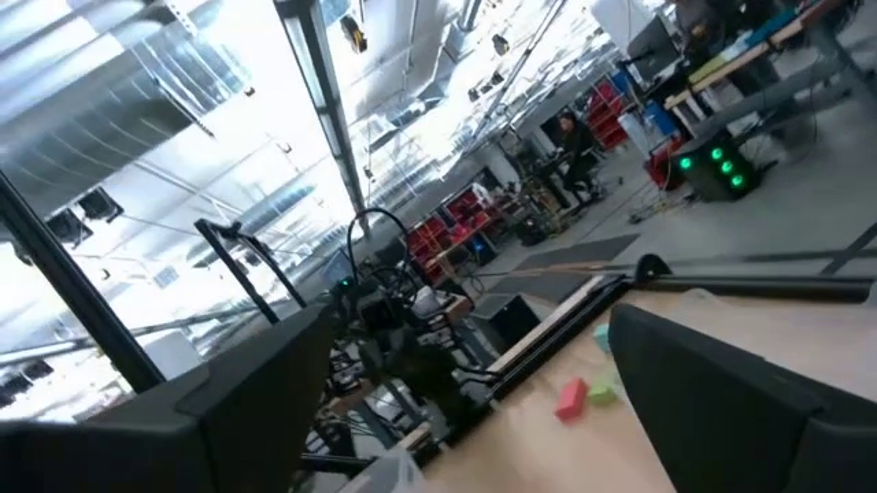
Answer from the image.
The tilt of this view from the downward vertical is 88 degrees.
